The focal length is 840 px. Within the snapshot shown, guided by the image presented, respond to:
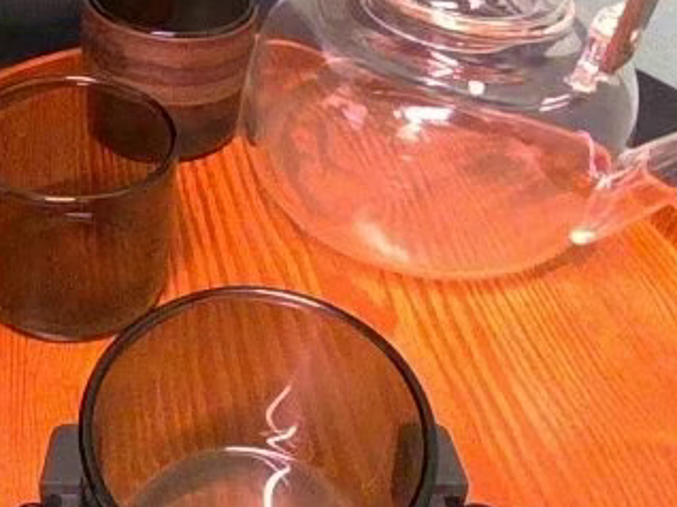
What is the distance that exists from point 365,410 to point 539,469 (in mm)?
93

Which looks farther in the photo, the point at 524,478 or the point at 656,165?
the point at 656,165

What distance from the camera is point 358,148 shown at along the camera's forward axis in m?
0.287

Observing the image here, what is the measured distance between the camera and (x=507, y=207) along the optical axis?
0.291 metres

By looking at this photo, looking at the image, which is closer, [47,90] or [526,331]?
[47,90]

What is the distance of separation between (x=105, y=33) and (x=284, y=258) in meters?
0.110

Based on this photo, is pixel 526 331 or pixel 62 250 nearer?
pixel 62 250

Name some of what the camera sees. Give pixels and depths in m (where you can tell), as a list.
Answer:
- glass [169, 50]
- tray [641, 424]: 0.282 m

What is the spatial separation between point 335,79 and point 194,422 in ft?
0.450

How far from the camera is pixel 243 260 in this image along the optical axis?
1.000 ft

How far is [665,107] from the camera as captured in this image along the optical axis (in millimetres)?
460

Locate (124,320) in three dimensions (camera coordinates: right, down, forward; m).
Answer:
(-0.069, 0.022, 0.266)

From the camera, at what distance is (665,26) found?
0.485 m

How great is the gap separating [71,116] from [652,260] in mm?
229

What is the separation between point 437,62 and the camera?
27.8 centimetres

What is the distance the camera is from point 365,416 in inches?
7.50

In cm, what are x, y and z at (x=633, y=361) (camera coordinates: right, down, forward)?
(9.9, 3.6, 30.3)

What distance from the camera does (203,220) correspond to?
317 mm
